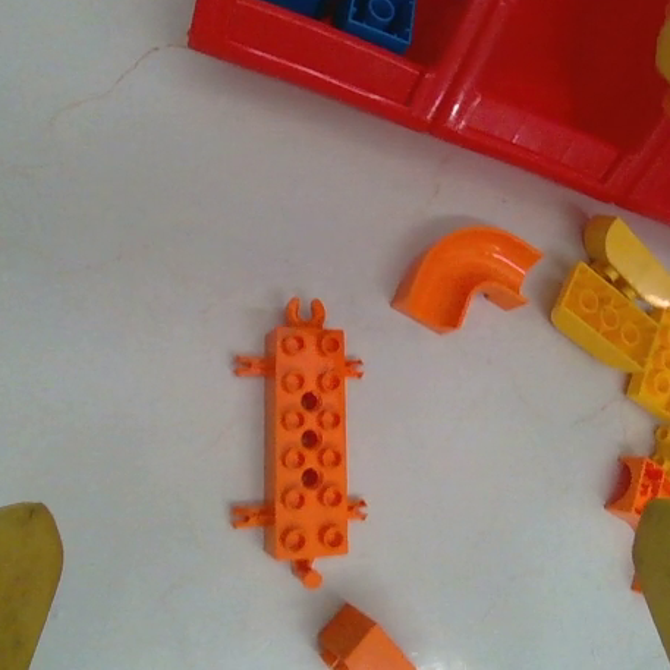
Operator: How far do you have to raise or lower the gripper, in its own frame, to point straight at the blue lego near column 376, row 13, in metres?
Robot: Roughly 0.084 m up.
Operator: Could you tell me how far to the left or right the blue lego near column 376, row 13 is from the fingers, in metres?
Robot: 0.016 m to the right.
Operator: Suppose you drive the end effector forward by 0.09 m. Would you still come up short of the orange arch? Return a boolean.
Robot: true
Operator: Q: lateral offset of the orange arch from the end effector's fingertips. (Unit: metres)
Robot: About 0.074 m to the right.
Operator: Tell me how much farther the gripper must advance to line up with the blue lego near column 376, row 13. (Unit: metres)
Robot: I'd say 0.245 m.
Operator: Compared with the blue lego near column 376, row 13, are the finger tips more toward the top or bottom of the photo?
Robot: The finger tips are closer to the bottom edge than the blue lego near column 376, row 13.
